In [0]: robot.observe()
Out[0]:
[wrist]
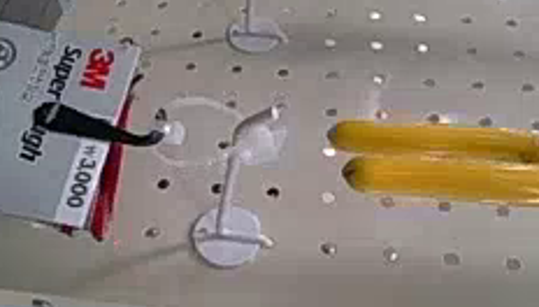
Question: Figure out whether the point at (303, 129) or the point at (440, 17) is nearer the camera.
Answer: the point at (303, 129)

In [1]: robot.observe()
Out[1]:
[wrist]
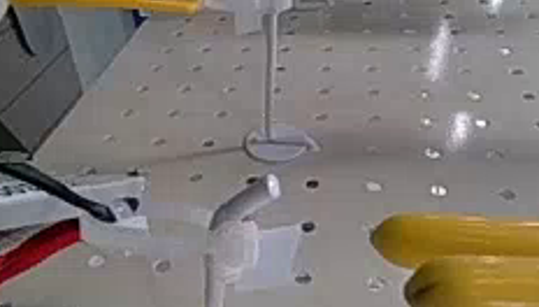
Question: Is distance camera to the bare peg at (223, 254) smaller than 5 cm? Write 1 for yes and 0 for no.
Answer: 0

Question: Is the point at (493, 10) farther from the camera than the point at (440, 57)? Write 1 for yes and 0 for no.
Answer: 1

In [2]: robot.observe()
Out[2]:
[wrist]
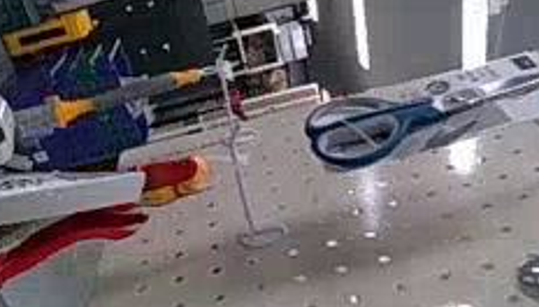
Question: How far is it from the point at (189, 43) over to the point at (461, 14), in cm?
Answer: 166.6 cm

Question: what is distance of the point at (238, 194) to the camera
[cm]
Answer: 44.8 cm

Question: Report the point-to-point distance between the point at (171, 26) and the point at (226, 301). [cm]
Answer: 294.7 cm

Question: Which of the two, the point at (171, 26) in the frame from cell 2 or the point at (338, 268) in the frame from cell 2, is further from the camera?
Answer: the point at (171, 26) in the frame from cell 2

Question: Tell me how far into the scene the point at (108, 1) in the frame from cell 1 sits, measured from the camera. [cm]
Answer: 22.0 cm

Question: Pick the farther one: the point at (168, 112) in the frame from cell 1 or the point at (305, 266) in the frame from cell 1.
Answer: the point at (168, 112) in the frame from cell 1

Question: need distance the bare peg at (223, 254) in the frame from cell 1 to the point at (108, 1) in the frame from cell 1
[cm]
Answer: 16.2 cm

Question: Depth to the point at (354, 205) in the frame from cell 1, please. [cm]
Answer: 22.9 cm

